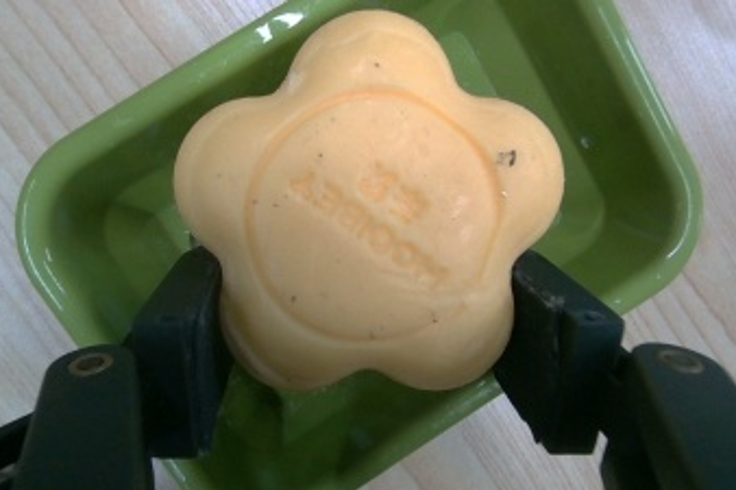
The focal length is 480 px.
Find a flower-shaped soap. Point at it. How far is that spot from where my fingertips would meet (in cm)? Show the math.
Where the fingertips would meet: at (367, 288), depth: about 11.2 cm
Flower-shaped soap: at (366, 181), depth: about 6.3 cm
Ahead = object depth - fingertip depth = 6.3 - 11.2 = -4.9 cm
Right of the fingertips: about -0.4 cm
Down from the fingertips: about -1.7 cm
Distance = sqrt(ahead^2 + right^2 + down^2) = sqrt((-4.9)^2 + (-0.4)^2 + (-1.7)^2) = 5.2 cm
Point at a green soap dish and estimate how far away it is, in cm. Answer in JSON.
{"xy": [541, 53], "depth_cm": 10.0}
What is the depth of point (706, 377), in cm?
6.1
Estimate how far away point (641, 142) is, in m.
0.093
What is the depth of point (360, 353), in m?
0.068
